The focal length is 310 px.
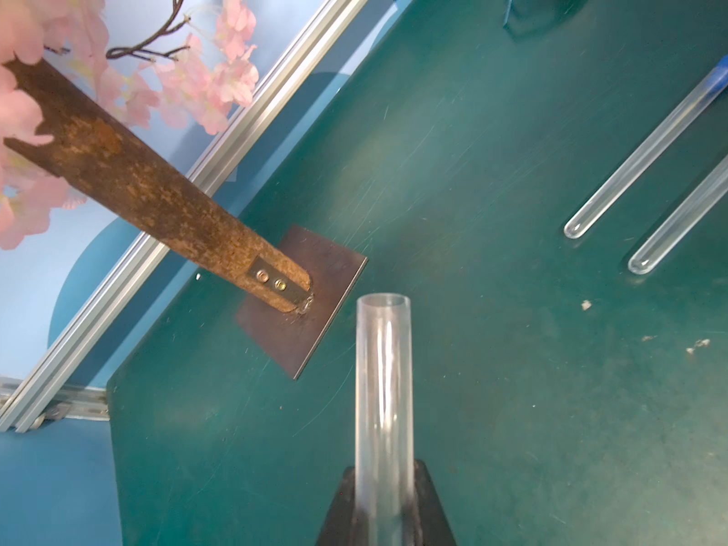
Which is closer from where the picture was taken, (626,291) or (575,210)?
(626,291)

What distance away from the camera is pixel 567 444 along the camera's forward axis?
179mm

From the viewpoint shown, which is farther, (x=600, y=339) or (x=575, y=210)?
(x=575, y=210)

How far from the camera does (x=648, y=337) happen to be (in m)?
0.181

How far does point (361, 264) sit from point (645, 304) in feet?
0.747

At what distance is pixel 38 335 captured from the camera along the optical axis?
0.427 meters

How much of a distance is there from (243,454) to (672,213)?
403 mm

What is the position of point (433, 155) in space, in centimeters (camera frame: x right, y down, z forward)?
(7.5, -11.5, 33.2)

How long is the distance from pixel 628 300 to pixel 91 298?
57.0 centimetres

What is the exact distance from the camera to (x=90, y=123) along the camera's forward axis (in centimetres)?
18.9

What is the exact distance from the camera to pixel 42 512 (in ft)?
1.097

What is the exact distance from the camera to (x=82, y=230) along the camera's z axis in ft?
1.328

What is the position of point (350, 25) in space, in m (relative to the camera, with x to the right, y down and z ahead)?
(-0.017, -0.322, 0.457)

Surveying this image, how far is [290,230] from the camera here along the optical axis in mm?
402

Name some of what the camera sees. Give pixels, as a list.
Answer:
- clear uncapped tube [384, 368]

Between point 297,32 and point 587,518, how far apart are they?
547 mm

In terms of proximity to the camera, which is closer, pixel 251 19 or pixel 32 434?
pixel 251 19

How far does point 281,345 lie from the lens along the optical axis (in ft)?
1.080
